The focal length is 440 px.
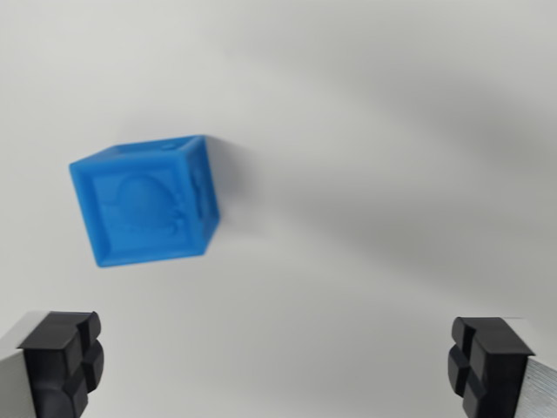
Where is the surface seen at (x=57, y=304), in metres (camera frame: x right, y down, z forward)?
(-0.145, 0.060, 0.283)

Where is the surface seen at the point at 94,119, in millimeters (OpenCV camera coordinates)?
(-108, -51, 251)

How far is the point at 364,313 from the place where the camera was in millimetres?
283

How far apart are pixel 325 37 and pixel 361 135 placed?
56 mm

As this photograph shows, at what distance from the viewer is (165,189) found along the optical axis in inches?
8.23

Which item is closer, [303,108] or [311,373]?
[303,108]

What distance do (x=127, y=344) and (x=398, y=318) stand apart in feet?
0.581

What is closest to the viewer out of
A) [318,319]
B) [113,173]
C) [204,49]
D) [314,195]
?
[113,173]

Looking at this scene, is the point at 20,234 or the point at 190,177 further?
the point at 20,234

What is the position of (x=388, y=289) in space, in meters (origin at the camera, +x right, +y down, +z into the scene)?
(0.065, 0.050, 0.278)

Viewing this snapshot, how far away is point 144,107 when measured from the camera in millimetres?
248

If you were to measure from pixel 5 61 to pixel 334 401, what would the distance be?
28.9 centimetres

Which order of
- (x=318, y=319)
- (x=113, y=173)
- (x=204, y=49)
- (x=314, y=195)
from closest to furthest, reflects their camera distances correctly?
(x=113, y=173) < (x=204, y=49) < (x=314, y=195) < (x=318, y=319)

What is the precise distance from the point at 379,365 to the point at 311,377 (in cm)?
4.6

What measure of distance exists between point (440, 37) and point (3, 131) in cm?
24.8

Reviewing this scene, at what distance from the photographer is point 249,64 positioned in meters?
0.241

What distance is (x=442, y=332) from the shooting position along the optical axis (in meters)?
0.286

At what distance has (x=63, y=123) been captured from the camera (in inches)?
9.90

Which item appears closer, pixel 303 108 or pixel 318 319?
pixel 303 108

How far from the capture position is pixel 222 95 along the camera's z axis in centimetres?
24.6

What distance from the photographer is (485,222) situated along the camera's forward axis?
26.5 cm

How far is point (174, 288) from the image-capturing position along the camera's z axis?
27.9cm

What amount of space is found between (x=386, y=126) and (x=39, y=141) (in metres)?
0.198
